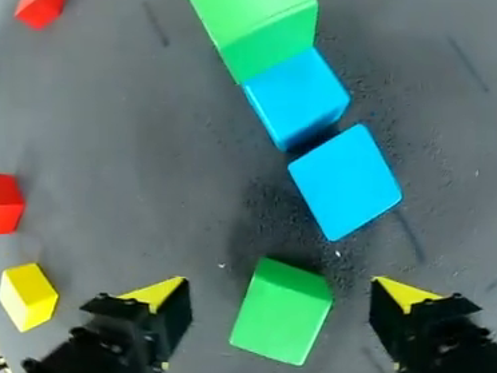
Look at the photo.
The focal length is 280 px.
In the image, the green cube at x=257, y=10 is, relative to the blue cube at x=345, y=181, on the left.
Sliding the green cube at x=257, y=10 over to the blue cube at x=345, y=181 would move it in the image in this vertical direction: down.
